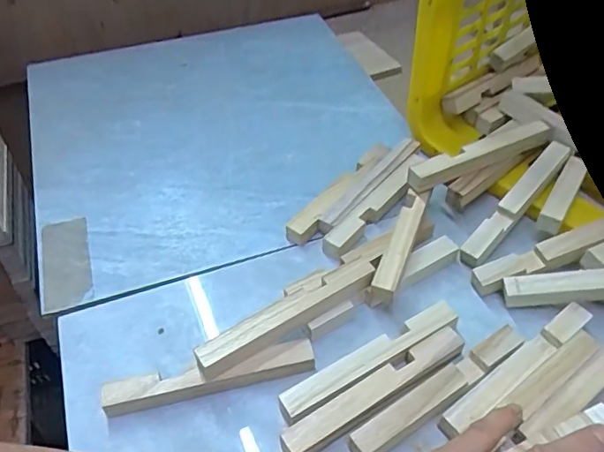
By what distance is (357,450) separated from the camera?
0.352 meters

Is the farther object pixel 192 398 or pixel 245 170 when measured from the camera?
pixel 245 170

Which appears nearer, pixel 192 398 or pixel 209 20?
pixel 192 398

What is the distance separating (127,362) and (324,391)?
0.505 feet

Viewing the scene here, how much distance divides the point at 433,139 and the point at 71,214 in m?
0.382

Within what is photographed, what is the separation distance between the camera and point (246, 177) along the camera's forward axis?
22.05 inches

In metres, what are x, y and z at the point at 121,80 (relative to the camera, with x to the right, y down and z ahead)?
(-0.239, -0.192, 0.716)

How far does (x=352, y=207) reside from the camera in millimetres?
501

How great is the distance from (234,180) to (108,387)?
0.249 metres

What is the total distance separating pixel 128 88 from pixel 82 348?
40.1 centimetres

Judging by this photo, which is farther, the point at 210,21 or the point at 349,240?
the point at 210,21

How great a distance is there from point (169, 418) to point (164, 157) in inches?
12.36

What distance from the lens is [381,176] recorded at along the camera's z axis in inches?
20.95

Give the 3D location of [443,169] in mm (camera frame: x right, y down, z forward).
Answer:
(127, -51, 484)

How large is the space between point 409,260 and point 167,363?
21.0 centimetres

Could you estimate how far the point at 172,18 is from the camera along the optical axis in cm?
78.5

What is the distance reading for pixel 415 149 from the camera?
56.4 centimetres

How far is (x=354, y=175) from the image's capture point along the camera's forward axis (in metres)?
0.531

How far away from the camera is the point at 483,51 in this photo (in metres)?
0.571

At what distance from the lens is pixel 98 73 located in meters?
0.715

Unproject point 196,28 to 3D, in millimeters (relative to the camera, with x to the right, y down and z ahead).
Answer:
(-161, -301, 826)

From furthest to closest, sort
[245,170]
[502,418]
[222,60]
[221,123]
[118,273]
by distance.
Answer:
[222,60] > [221,123] > [245,170] > [118,273] > [502,418]

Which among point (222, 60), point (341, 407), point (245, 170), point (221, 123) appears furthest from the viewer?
point (222, 60)
